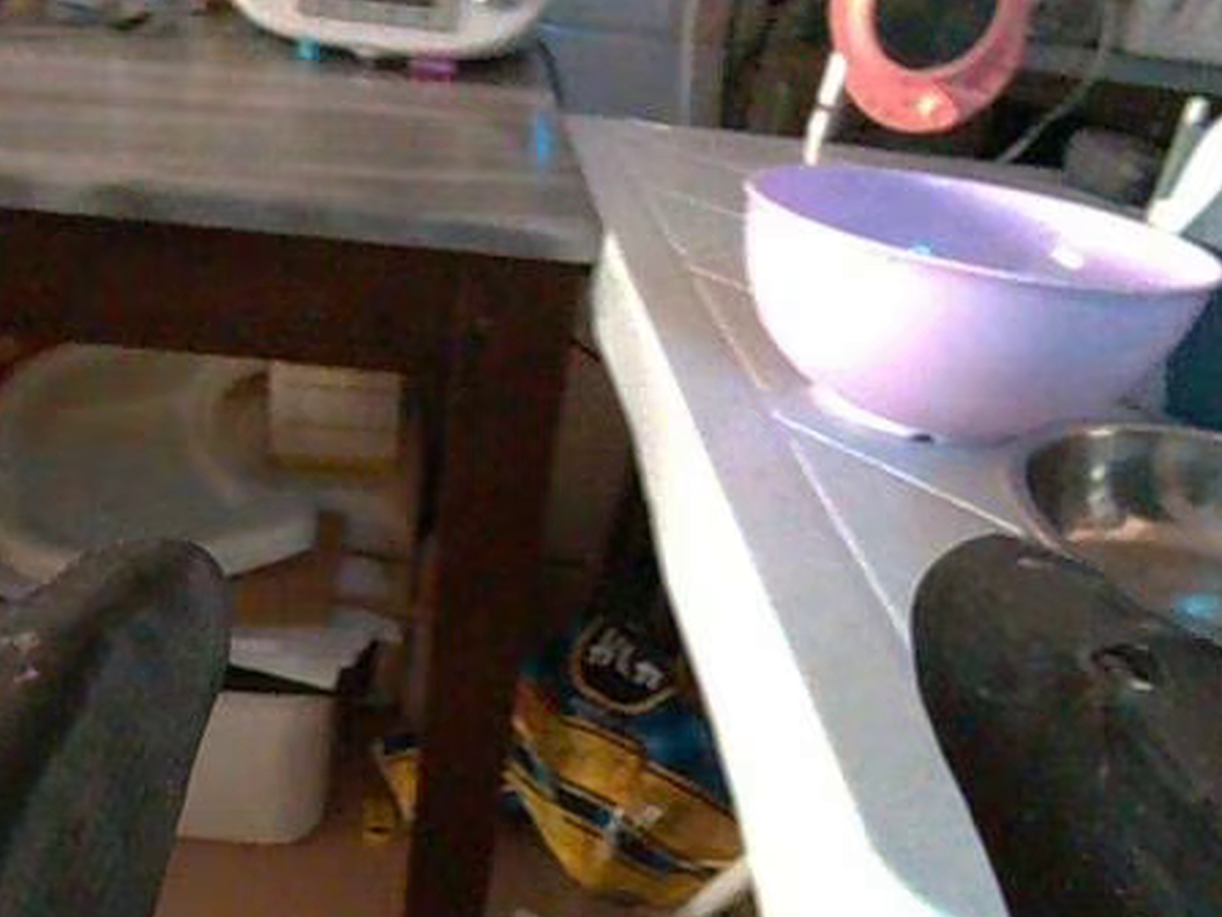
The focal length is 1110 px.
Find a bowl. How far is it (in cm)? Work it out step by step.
Location: (975, 293)
Edges: (749, 272), (1170, 349)
Size in the image = √((1170 - 749)² + (349 - 272)²) = 428 px
Real size ≈ 11.9 cm
Distance from the camera = focal length × real size / size in the image = 1110 × 11.9 / 428 = 30.9 cm
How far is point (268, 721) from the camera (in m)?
0.934
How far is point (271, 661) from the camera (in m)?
0.914
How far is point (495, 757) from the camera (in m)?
0.736
